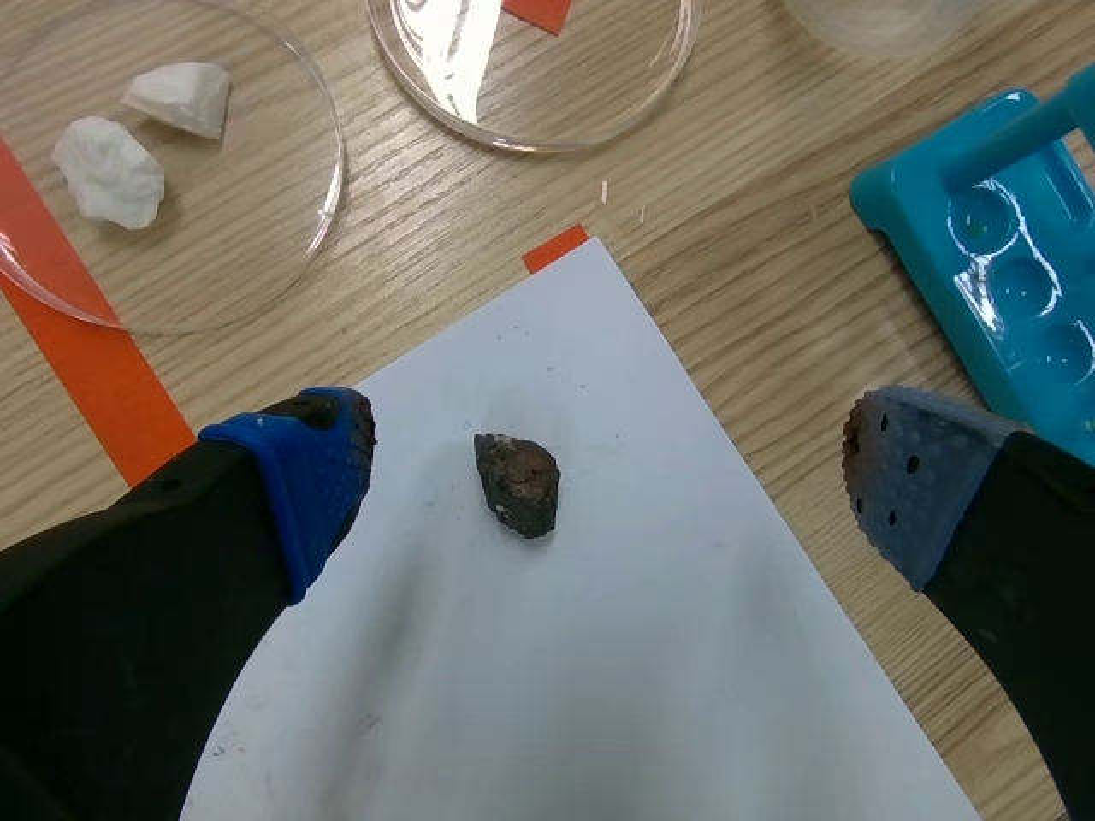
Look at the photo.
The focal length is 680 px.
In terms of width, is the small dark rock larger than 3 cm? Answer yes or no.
no
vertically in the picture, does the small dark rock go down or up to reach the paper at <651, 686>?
down
